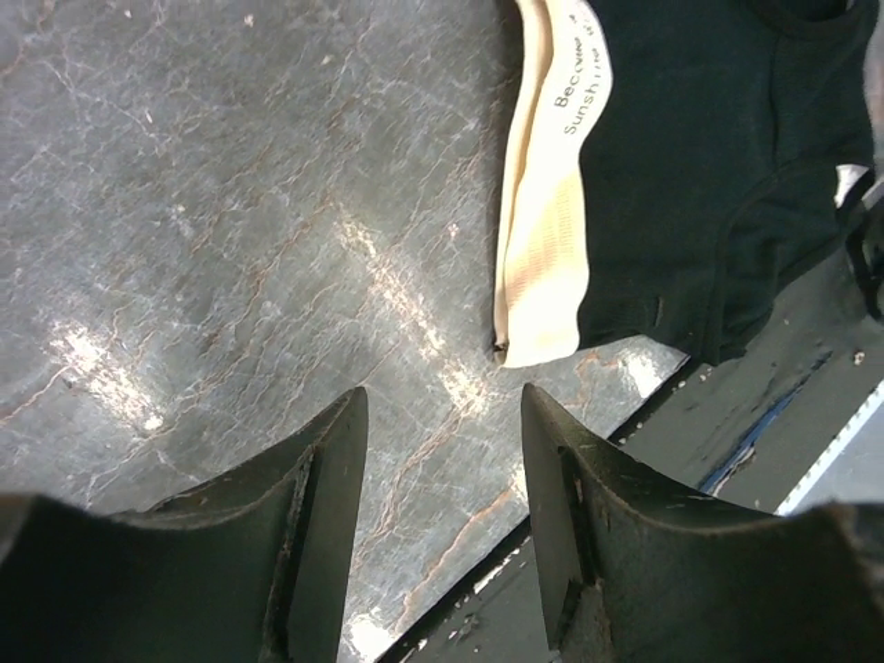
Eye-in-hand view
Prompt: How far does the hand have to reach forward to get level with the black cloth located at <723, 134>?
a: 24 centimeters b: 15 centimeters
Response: b: 15 centimeters

